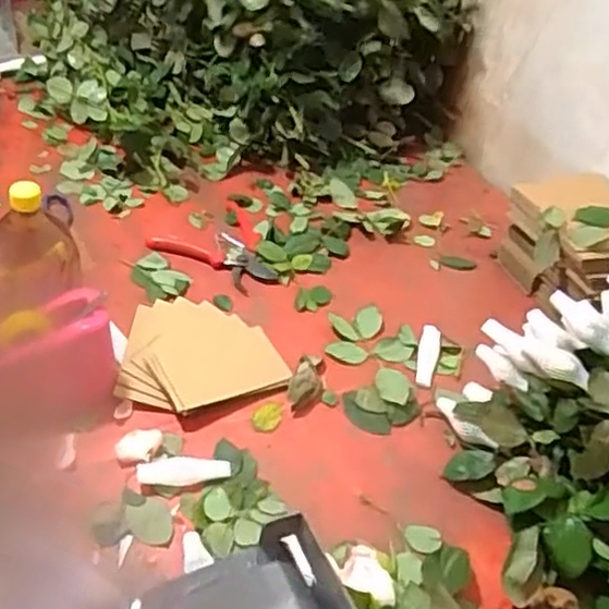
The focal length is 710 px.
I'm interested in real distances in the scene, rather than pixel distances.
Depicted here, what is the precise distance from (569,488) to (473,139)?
698 mm

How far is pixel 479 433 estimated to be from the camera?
738 mm

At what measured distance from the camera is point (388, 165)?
3.734ft

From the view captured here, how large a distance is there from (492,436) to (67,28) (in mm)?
982

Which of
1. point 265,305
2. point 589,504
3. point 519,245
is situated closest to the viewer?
point 589,504

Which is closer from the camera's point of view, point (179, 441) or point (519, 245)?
point (179, 441)

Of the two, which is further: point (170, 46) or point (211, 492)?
point (170, 46)

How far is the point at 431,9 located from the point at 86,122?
551mm

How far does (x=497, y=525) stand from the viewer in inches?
27.43

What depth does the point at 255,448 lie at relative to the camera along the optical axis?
72.7cm

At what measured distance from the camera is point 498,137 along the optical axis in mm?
1149

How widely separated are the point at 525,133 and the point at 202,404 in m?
0.701

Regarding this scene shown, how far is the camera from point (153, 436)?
69.0cm

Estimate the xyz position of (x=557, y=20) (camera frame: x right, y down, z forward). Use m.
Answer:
(0.365, -0.415, 1.045)

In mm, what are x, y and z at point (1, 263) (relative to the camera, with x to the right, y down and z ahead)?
(-306, -41, 684)

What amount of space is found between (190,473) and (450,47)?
0.813m

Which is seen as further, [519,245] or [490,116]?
[490,116]

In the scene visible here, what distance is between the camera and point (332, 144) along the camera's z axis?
1125mm

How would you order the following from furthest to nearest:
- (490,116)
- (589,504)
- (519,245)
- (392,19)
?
(490,116)
(392,19)
(519,245)
(589,504)

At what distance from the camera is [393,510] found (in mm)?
692

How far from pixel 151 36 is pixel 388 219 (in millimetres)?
568

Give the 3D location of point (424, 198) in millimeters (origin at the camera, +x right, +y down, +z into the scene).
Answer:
(182, -164, 1106)

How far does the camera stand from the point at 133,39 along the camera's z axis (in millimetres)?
1229
